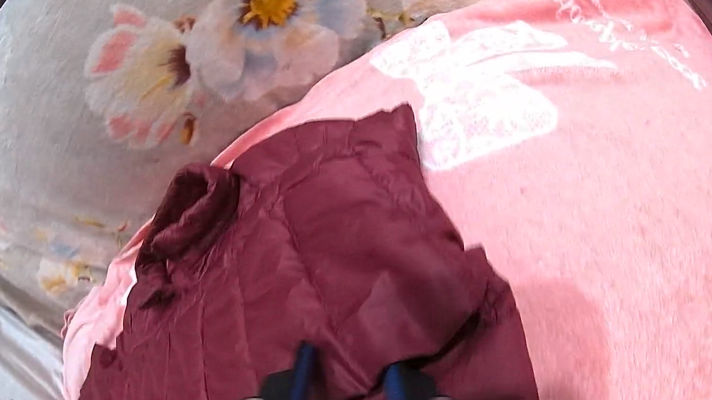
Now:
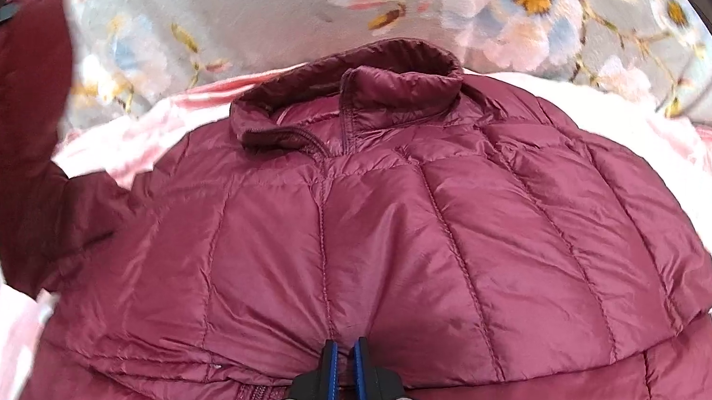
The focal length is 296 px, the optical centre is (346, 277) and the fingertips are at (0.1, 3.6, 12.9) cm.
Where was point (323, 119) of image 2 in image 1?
[175, 269]
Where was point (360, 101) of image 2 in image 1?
[174, 254]
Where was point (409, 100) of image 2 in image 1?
[198, 231]
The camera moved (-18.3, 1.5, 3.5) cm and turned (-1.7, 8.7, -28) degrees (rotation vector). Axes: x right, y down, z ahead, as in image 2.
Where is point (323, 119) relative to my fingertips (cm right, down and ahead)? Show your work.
Same point in image 1: (175, 269)
Lens distortion: too large to triangulate
Depth ≈ 23.4 cm
Right of the camera ≈ -2.0 cm
Down from the camera ≈ -14.0 cm
Offset = (right, down, depth) - fingertips = (-2.0, -14.0, 23.4) - (0.1, 3.6, 12.9) = (-2.1, -17.6, 10.5) cm
Would closing now pinch that exact spot? no
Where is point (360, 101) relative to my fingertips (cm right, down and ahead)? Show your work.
Same point in image 1: (174, 254)
Lens distortion: too large to triangulate
Depth ≈ 19.2 cm
Right of the camera ≈ 1.0 cm
Down from the camera ≈ -13.1 cm
Offset = (right, down, depth) - fingertips = (1.0, -13.1, 19.2) - (0.1, 3.6, 12.9) = (0.9, -16.7, 6.3) cm
Would closing now pinch that exact spot? no
